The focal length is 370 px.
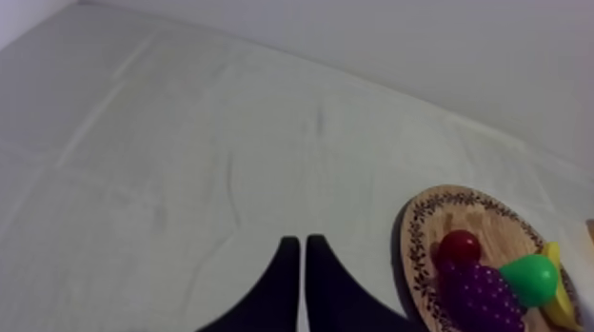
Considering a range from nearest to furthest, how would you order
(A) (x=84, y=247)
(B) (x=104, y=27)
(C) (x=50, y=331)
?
(C) (x=50, y=331), (A) (x=84, y=247), (B) (x=104, y=27)

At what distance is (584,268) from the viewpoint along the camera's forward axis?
0.454 m

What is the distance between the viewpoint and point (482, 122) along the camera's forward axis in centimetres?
71.9

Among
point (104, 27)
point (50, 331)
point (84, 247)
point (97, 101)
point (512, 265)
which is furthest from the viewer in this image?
point (104, 27)

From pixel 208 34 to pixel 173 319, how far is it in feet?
1.724

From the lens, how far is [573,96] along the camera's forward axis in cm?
63.8

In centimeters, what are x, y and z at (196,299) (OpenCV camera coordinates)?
(-8.4, 11.1, 28.5)

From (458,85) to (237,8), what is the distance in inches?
17.98

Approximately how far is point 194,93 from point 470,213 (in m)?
0.413

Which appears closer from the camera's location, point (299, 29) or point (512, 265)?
point (512, 265)

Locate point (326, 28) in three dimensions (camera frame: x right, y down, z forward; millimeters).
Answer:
(55, -253, 642)

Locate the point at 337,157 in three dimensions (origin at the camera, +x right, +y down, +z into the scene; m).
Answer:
(0.052, -0.011, 0.471)

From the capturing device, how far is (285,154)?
1.469 feet

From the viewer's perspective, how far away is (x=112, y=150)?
37.5cm

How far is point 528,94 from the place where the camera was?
0.665 metres

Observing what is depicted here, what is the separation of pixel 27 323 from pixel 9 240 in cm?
8.8

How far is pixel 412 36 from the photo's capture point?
63.3 centimetres

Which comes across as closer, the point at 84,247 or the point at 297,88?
the point at 84,247

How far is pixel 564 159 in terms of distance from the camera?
74.1 cm

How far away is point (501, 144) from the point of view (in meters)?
0.673

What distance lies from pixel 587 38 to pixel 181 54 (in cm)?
78.5

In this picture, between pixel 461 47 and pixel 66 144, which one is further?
pixel 461 47

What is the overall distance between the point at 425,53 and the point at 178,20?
0.477 metres
